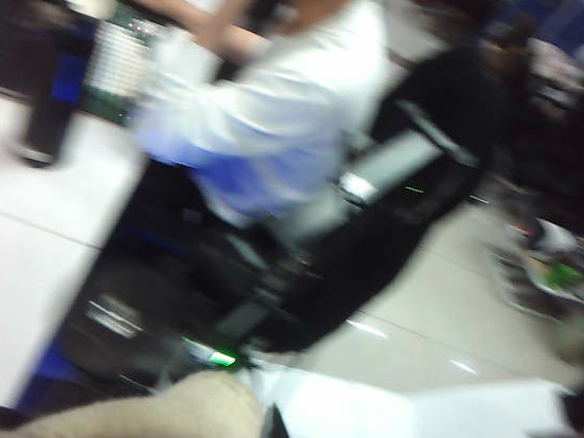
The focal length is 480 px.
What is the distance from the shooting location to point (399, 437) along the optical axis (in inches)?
27.46

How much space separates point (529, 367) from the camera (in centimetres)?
226.9

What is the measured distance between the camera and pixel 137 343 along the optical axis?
270 millimetres

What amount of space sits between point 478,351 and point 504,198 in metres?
1.51

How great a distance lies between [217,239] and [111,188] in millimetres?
441

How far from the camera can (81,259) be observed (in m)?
0.62

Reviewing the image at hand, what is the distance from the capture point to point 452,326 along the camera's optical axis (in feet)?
7.16

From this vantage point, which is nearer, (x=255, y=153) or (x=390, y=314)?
(x=255, y=153)

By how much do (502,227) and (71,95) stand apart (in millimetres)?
2971

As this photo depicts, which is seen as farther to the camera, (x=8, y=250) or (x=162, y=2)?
(x=162, y=2)

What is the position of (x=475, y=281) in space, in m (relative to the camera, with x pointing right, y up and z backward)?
(0.967, -0.332, -2.519)

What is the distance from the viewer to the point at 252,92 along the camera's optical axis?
710mm

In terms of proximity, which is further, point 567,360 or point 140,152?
point 567,360

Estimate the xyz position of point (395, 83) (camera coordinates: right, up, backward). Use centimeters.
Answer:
(21.1, 27.9, -98.4)

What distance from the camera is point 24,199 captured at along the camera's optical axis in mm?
642

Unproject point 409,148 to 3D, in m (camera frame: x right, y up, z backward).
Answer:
(0.112, 0.067, -0.456)

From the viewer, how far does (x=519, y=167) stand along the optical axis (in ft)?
10.57

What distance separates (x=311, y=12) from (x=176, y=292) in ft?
1.90

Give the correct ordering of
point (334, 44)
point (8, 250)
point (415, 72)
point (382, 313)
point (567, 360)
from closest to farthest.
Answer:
point (8, 250), point (334, 44), point (415, 72), point (382, 313), point (567, 360)

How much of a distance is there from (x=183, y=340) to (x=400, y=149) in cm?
27.4

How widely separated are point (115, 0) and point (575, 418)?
1132mm

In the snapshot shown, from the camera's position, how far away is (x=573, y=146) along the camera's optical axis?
2934 mm

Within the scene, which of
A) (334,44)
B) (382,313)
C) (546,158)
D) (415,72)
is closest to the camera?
(334,44)
